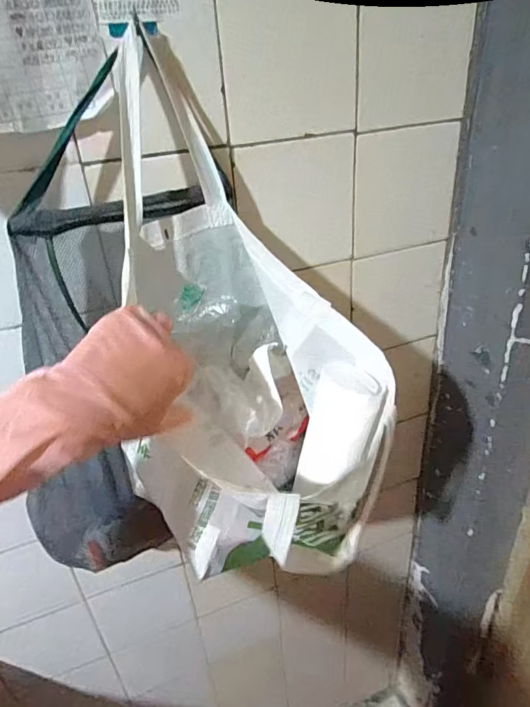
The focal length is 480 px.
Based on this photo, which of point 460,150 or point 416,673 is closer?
point 460,150

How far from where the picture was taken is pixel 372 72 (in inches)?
20.74

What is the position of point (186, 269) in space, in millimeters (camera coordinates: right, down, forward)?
(-83, -88, 504)

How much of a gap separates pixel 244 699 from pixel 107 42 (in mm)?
1494

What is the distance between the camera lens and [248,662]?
1326 mm

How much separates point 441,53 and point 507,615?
1.08 m

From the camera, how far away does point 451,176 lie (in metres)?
0.62

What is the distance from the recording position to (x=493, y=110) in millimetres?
573

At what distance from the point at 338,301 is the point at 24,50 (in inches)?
17.05

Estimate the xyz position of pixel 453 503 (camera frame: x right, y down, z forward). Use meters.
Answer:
(0.346, 0.276, 0.877)

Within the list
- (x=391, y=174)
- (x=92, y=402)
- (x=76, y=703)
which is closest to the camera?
(x=92, y=402)

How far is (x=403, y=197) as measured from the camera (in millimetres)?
619

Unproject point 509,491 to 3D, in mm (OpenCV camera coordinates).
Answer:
(424, 240, 827)

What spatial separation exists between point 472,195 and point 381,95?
0.618ft

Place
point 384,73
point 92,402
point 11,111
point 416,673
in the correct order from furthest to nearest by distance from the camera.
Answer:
1. point 416,673
2. point 384,73
3. point 11,111
4. point 92,402

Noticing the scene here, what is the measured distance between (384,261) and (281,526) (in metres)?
0.42

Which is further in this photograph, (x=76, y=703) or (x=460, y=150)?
(x=76, y=703)

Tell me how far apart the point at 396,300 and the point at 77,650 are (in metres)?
0.76

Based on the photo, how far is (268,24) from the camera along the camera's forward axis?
1.548ft

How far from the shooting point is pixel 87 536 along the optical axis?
54.6 cm

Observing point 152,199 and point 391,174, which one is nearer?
point 152,199

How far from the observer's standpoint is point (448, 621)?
3.559ft

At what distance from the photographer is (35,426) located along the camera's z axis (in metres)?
0.28
